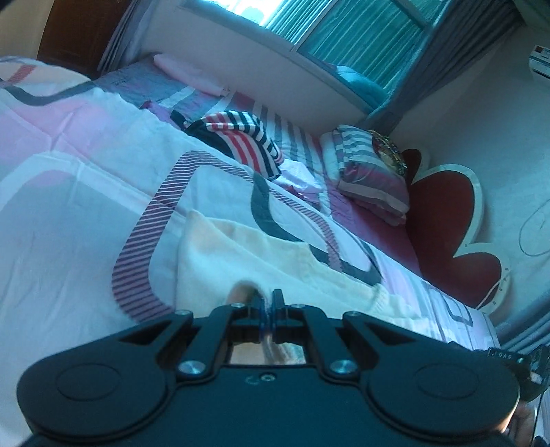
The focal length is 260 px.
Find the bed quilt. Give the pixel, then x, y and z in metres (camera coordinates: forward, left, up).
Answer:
(86, 206), at (0.166, 0.146, 0.021)

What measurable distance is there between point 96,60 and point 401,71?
2136mm

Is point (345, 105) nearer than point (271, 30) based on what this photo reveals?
No

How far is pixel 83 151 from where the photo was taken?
193 millimetres

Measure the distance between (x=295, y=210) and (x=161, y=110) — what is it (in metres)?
0.716

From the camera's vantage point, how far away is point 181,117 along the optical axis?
780 millimetres

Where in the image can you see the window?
(344, 31)

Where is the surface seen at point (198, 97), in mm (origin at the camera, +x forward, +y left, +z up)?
(1129, 353, 684)

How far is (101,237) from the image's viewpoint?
0.161 m

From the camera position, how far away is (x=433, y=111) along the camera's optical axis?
1.542 meters

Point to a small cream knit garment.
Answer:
[261, 264]

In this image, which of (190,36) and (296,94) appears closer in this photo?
(190,36)

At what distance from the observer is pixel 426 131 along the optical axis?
1.661 meters

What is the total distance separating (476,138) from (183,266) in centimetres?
194.5

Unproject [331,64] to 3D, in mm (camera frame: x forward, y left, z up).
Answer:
(1538, -462, 1238)

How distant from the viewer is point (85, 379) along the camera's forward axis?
0.148ft

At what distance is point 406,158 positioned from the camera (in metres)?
1.705

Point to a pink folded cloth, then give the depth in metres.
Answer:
[188, 72], 1.189 metres

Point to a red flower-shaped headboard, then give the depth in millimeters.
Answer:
(447, 223), 1229 millimeters

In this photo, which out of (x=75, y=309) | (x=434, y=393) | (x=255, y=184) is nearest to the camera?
(x=434, y=393)

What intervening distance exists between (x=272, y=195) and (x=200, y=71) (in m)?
1.403

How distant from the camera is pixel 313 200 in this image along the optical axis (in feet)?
3.329
